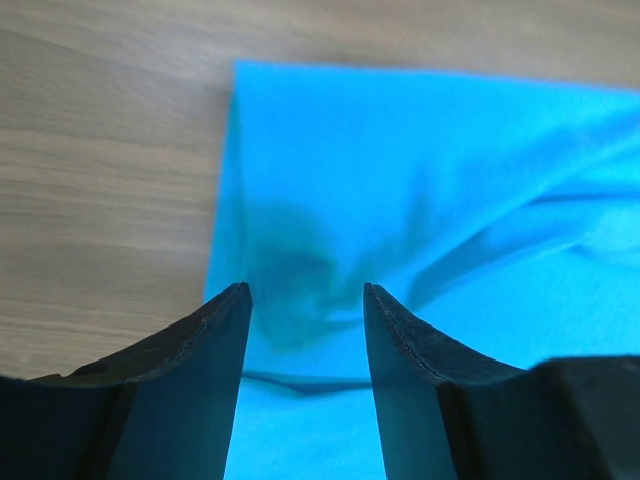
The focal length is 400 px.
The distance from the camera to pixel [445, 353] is 81 millimetres.
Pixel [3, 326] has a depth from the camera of 172 millimetres.
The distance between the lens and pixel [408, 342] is 88 millimetres.
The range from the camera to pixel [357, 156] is 160 millimetres.
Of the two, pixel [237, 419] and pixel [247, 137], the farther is pixel [247, 137].
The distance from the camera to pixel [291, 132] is 155 millimetres.
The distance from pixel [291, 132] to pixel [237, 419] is 102 millimetres.
